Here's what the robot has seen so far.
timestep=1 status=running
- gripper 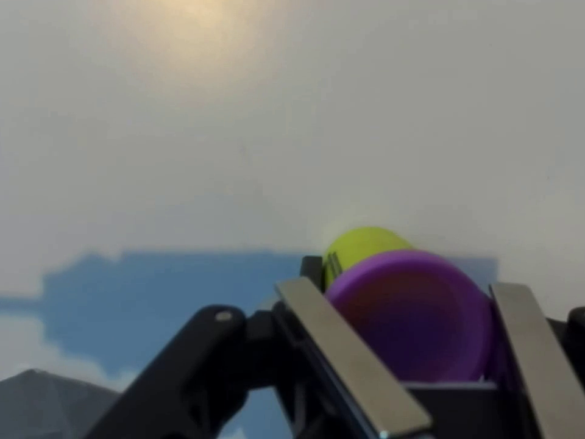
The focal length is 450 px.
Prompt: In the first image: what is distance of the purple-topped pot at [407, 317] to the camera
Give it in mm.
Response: 129

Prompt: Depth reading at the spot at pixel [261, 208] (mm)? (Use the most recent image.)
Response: 166

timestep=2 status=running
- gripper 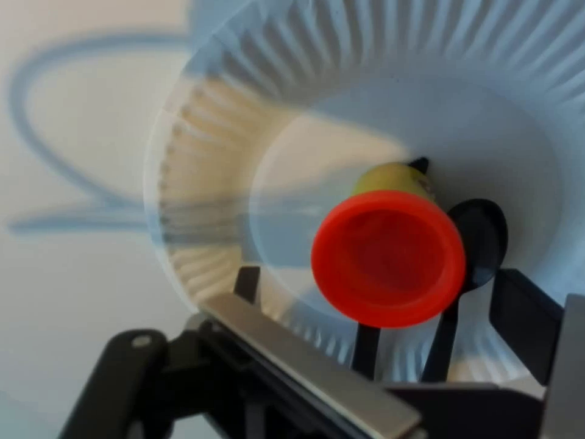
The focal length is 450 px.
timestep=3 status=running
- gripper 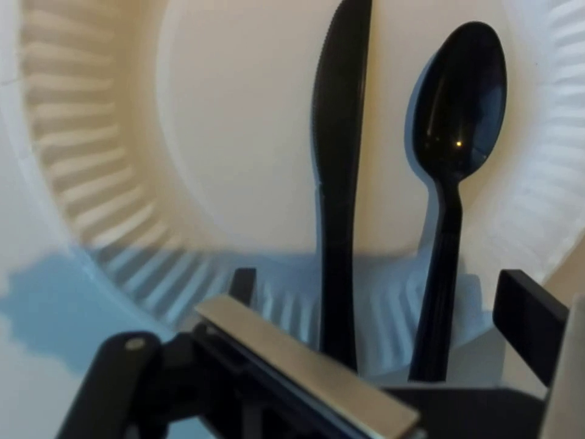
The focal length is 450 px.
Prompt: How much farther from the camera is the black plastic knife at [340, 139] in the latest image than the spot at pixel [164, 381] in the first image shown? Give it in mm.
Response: 76

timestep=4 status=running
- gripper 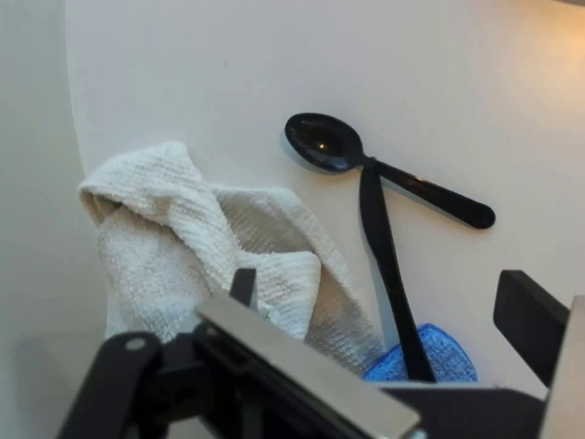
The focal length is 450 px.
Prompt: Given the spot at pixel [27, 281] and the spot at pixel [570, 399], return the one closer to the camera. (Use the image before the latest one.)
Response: spot at pixel [570, 399]

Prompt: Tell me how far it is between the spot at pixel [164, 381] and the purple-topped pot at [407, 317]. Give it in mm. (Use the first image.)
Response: 72

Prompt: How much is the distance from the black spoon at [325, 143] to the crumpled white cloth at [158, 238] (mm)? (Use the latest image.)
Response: 138

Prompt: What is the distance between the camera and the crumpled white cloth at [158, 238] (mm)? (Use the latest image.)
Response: 321

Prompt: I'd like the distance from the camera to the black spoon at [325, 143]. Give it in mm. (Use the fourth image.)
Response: 324

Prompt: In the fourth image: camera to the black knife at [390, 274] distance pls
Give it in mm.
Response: 318

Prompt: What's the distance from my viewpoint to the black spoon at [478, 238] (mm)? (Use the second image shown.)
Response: 185

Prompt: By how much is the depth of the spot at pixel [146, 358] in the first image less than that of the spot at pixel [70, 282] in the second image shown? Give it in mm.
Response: 89

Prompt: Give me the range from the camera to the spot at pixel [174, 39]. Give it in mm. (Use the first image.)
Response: 152

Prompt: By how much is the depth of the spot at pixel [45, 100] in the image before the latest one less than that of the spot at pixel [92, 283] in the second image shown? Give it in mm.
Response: 119

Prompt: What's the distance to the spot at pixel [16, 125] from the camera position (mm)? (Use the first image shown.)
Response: 151

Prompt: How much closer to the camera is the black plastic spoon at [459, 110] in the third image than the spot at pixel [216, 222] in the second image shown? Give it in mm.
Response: 46

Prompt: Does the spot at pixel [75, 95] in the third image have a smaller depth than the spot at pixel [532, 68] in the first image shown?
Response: Yes.

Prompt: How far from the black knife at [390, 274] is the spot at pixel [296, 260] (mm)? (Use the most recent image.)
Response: 68

